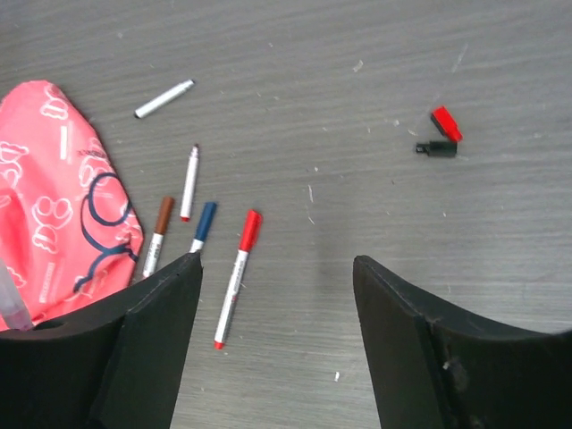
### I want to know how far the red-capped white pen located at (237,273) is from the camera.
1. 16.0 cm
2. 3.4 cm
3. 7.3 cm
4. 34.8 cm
4

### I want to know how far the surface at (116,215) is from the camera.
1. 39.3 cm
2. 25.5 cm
1

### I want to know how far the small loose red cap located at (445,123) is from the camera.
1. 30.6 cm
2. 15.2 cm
1

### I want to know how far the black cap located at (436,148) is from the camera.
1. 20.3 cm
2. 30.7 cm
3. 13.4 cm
2

